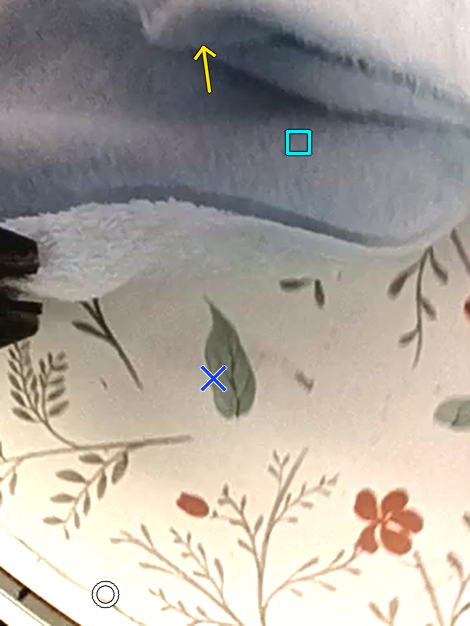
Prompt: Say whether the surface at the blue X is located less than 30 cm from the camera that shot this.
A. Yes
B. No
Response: A.

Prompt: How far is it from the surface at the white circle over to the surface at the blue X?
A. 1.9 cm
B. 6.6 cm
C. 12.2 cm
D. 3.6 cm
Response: B.

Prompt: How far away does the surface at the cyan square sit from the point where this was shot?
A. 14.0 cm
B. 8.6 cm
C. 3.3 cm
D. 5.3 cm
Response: A.

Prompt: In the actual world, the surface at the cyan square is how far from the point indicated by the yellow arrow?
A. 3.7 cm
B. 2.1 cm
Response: A.

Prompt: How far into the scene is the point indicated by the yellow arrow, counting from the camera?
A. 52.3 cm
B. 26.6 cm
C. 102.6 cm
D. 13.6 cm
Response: D.

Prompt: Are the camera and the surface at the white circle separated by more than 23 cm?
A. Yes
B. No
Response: B.

